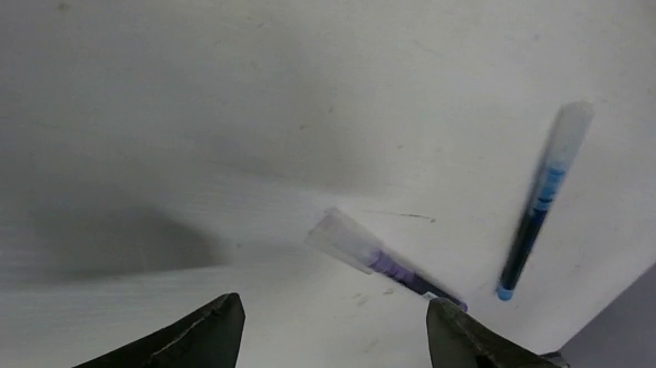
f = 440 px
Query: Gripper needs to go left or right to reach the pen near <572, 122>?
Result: right
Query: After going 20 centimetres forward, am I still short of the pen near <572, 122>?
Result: nope
